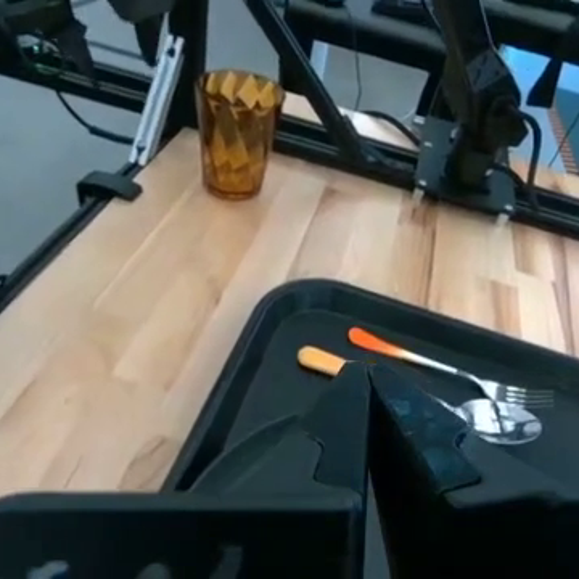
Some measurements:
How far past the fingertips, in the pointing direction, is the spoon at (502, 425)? 24.4 centimetres
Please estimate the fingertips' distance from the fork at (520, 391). 38.1 centimetres
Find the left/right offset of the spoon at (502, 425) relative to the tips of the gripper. right by 13.0 centimetres
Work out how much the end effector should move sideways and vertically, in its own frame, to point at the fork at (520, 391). right by 16.2 centimetres, then down by 18.1 centimetres
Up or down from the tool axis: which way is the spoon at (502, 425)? down
